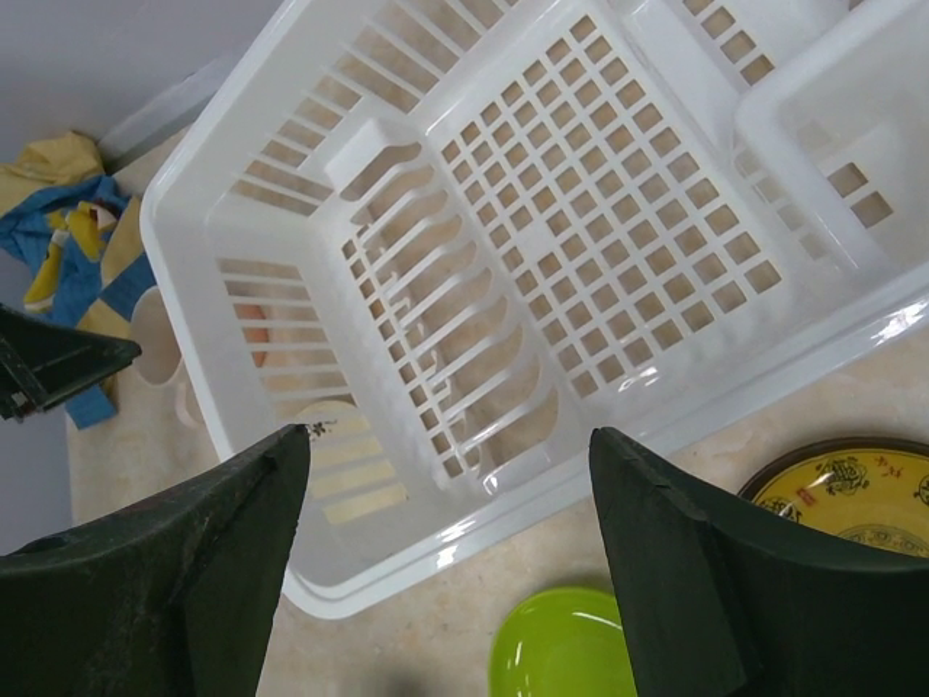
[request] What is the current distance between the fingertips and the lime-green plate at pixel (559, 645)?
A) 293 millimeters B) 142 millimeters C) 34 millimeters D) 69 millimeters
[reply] A
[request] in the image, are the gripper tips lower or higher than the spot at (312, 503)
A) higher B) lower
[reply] A
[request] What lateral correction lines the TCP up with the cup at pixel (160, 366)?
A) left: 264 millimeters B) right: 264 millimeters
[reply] A
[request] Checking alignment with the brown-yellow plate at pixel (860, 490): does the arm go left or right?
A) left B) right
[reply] B
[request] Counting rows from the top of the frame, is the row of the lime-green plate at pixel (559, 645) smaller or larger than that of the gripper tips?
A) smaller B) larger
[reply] B
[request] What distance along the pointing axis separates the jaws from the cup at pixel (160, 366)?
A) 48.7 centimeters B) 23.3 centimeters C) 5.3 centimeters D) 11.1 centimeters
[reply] B
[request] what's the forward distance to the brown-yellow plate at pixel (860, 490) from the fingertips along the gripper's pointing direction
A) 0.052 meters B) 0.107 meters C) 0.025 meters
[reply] A
